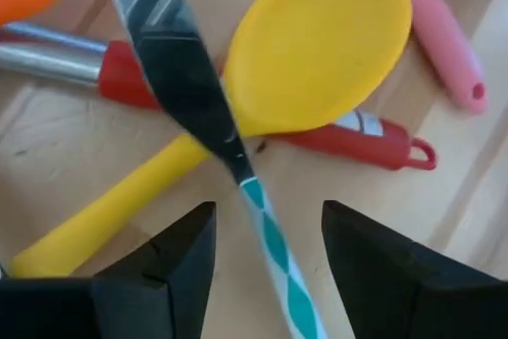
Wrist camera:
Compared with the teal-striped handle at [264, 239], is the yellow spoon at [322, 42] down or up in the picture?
up
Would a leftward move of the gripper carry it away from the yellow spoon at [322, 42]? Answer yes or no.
Yes
